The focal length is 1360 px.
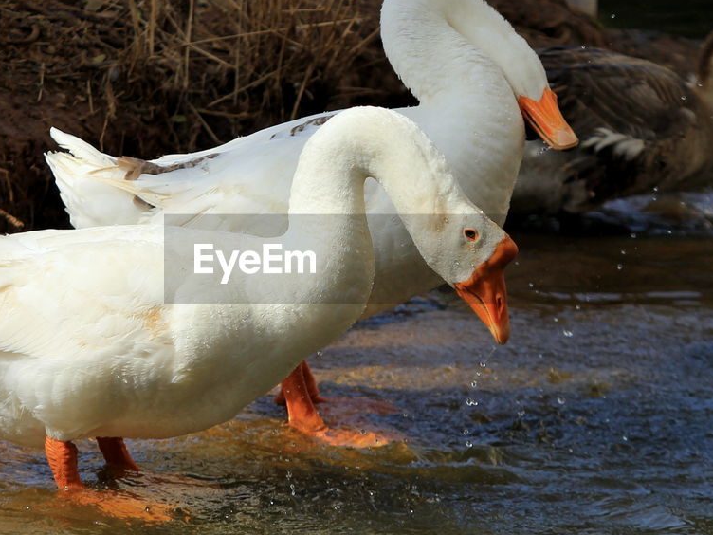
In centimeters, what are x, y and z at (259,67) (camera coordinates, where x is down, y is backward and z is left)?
(-114, -773, 55)

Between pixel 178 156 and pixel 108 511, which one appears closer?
pixel 108 511

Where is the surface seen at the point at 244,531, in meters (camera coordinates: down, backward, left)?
(0.89, -4.58, 0.38)

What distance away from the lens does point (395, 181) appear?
4324 mm

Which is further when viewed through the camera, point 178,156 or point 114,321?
point 178,156

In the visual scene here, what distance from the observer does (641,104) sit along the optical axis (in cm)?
856

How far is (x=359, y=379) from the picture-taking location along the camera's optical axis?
20.6ft

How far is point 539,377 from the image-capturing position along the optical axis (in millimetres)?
6186

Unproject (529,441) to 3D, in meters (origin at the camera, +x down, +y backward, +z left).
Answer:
(0.70, -5.52, -0.70)

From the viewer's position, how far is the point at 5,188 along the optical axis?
6641mm

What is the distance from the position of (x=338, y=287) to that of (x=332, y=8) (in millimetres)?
4053

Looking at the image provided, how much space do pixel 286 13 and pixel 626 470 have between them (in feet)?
11.8

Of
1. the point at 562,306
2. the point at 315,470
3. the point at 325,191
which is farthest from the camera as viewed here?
the point at 562,306

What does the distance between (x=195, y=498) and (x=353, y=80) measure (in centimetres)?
391

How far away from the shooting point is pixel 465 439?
5.56m

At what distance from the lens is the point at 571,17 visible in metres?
10.6

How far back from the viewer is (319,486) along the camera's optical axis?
199 inches

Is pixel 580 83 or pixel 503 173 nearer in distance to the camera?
pixel 503 173

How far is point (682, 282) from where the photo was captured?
752cm

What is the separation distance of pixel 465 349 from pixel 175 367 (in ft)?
7.93

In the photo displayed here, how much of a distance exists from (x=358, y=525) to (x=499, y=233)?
44.8 inches

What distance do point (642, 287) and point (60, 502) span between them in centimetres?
378

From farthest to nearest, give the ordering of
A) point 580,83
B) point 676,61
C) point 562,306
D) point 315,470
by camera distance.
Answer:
point 676,61 > point 580,83 > point 562,306 > point 315,470
